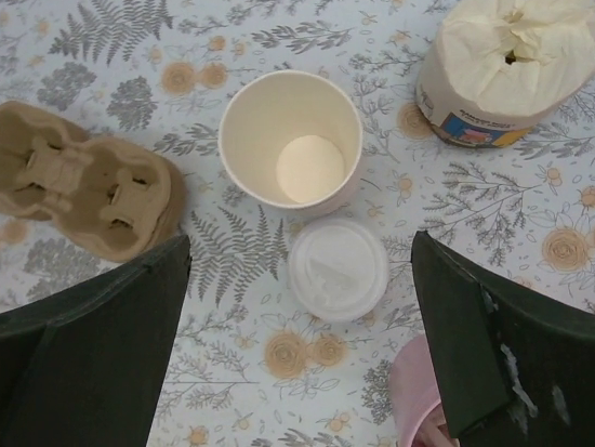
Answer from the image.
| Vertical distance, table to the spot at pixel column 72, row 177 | 7.4 centimeters |
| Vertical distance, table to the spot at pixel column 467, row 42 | 12.0 centimeters |
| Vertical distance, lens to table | 42.2 centimeters |
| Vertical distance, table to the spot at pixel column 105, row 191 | 4.3 centimeters |
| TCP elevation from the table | 27.3 centimeters |
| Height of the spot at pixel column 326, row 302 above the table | 3.6 centimeters |
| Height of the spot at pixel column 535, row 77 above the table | 11.5 centimeters |
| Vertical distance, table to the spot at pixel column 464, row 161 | 0.0 centimeters |
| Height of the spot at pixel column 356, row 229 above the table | 2.9 centimeters |
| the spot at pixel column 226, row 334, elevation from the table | 0.0 centimeters |
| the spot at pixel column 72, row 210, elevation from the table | 6.4 centimeters |
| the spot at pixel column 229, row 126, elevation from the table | 16.9 centimeters |
